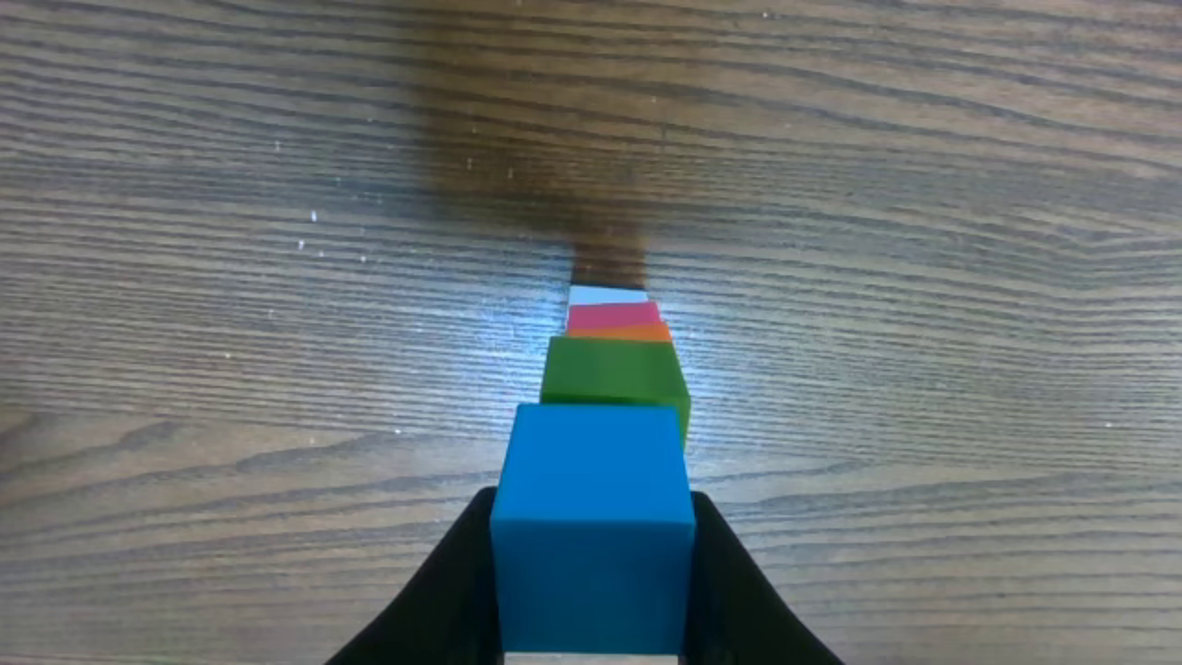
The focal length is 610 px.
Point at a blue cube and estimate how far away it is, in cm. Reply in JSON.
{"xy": [593, 508], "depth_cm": 7.9}
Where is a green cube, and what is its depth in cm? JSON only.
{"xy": [601, 370], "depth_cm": 11.3}
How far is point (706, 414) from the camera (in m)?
0.218
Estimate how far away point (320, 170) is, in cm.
18.9
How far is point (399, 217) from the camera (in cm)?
19.4
